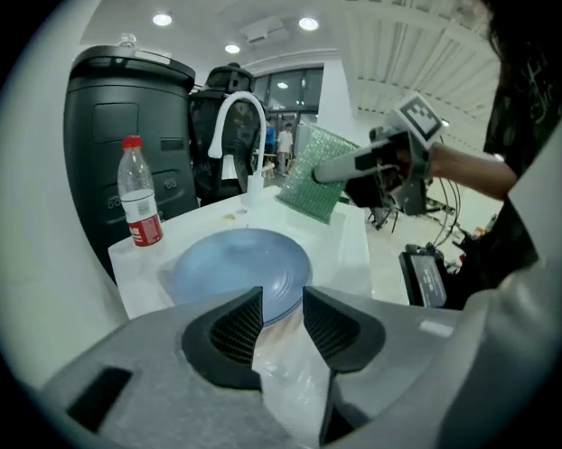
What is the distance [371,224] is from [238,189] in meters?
2.893

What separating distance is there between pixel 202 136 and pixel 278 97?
6.389 m

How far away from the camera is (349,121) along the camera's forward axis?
12.688ft

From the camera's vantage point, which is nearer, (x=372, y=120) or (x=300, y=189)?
(x=300, y=189)

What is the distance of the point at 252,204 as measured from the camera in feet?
1.621

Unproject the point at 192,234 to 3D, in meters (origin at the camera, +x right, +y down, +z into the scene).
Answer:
(-0.218, 0.025, 0.303)

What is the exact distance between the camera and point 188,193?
1.909 feet

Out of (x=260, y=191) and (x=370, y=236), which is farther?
(x=370, y=236)

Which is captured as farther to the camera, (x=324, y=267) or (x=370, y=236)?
(x=370, y=236)

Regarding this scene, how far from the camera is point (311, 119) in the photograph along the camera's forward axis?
4.565m

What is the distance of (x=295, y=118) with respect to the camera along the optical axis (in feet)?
15.739

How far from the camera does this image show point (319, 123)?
4.312 meters

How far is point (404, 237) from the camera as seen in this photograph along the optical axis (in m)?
2.320

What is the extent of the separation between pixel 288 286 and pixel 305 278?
0.034 meters

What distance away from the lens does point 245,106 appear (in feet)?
2.157

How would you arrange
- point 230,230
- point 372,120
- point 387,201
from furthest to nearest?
point 372,120 > point 230,230 > point 387,201

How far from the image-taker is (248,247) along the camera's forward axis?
12.43 inches

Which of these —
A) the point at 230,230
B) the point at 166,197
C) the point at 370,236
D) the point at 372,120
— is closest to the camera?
the point at 230,230

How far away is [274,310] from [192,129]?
945 mm

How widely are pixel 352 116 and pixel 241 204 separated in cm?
566.8

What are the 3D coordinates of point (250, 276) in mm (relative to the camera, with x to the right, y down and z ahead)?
(-58, 100, 248)

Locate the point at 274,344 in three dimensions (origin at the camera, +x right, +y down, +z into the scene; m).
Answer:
(-0.010, 0.160, 0.148)

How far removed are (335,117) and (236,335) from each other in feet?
19.450
